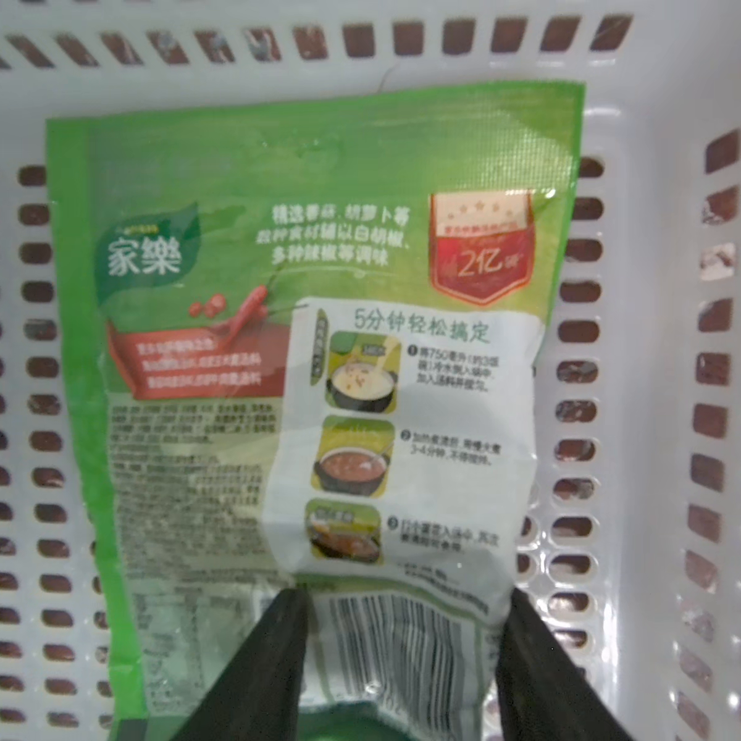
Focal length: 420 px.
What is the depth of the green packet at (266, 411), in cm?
10.3
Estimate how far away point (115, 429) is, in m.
0.10
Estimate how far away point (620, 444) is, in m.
0.10
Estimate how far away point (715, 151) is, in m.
0.08
